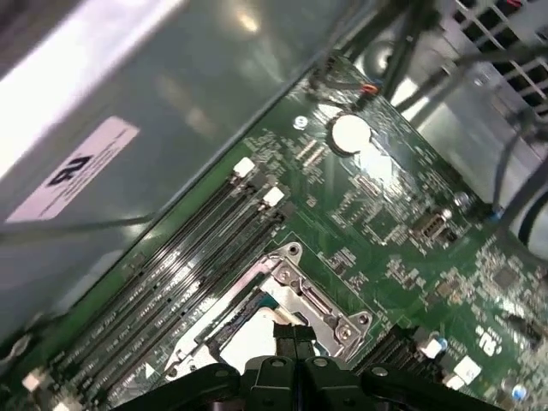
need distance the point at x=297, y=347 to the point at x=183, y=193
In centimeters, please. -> Roughly 9.8cm.
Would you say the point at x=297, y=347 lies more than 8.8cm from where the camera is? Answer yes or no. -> Yes.
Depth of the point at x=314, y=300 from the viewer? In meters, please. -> Roughly 0.184m.
